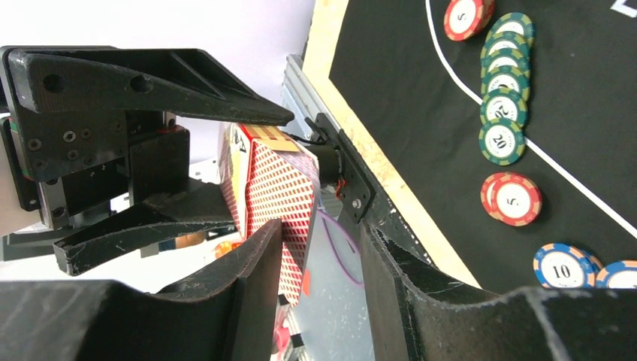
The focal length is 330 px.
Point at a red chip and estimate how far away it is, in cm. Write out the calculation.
Location: (516, 197)
Edge pixels: (516, 174), (516, 226)
Size in pixels = 226 - 174 = 52 px
Real size ≈ 4.0 cm
Distance from the camera = focal length × real size / size in pixels = 330 × 4.0 / 52 = 25.4 cm
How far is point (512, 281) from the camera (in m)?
0.277
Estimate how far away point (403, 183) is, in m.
0.397
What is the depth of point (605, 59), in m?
0.204
